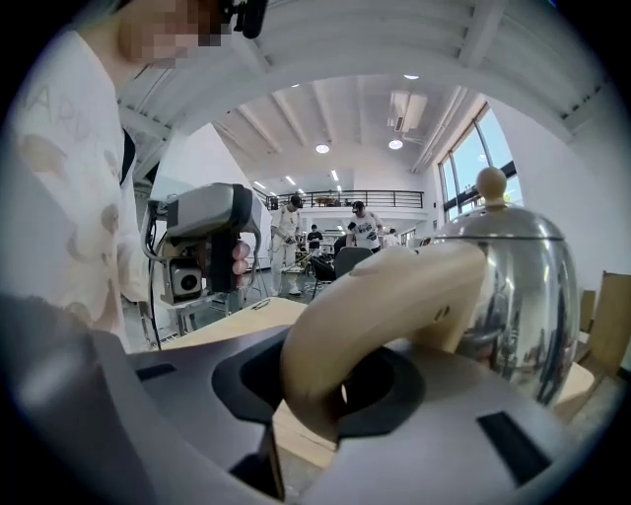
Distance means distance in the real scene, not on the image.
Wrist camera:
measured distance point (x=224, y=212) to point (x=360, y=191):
7.24 metres
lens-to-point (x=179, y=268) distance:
0.13 metres
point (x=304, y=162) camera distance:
6.60 metres
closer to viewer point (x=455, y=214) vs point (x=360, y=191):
point (x=455, y=214)
